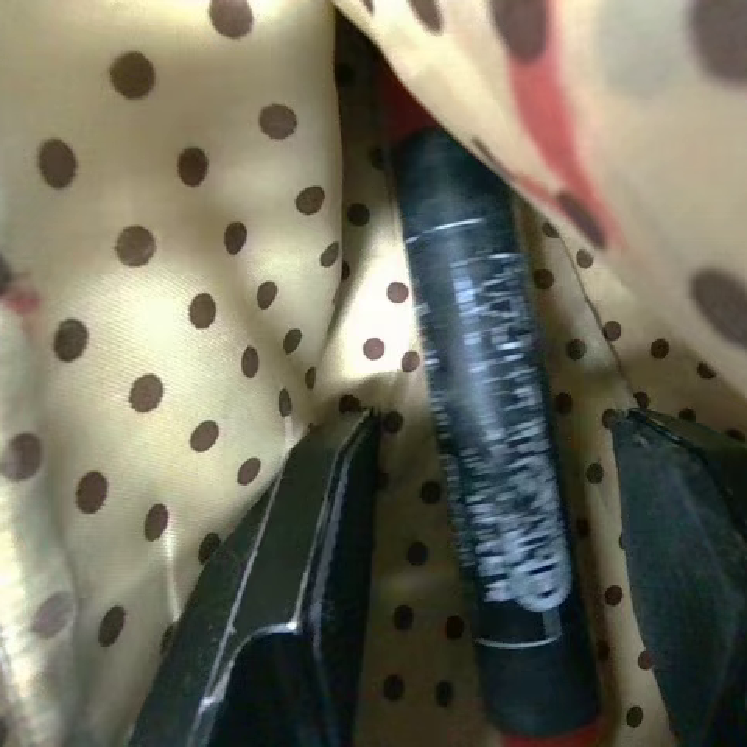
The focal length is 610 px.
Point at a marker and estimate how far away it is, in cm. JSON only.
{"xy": [489, 397], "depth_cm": 8.6}
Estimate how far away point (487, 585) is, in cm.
9.4
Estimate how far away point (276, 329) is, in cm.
8.1
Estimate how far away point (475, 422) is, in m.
0.085
